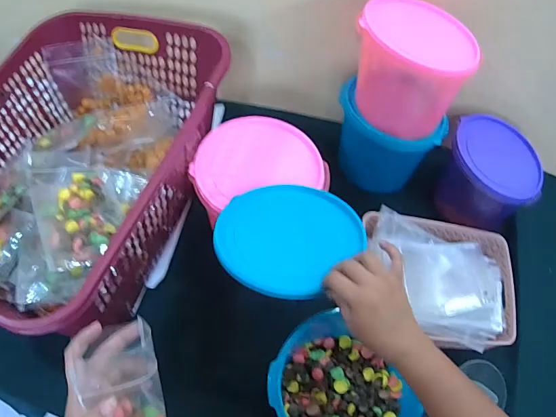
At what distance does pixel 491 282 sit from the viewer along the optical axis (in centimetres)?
75.0

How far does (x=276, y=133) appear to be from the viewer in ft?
2.277

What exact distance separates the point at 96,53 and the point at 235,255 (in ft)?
1.725

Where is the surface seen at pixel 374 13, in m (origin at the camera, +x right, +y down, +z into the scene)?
(0.162, -0.316, 0.610)

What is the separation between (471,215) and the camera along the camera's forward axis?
0.817 m

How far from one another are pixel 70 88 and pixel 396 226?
2.406 feet

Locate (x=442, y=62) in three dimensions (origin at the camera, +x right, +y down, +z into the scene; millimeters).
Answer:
(277, -244, 624)

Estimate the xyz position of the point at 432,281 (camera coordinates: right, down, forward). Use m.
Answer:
(0.292, 0.131, 0.734)

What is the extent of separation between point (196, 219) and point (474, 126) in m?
0.607

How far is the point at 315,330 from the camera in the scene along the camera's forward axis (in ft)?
2.085

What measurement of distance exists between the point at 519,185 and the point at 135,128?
74.6cm

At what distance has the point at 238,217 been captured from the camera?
23.09 inches

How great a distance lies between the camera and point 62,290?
518mm

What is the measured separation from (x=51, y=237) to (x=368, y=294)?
42.8cm

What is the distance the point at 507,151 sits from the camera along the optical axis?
2.493 ft

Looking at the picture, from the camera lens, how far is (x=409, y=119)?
2.458 ft

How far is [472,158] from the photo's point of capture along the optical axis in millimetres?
733
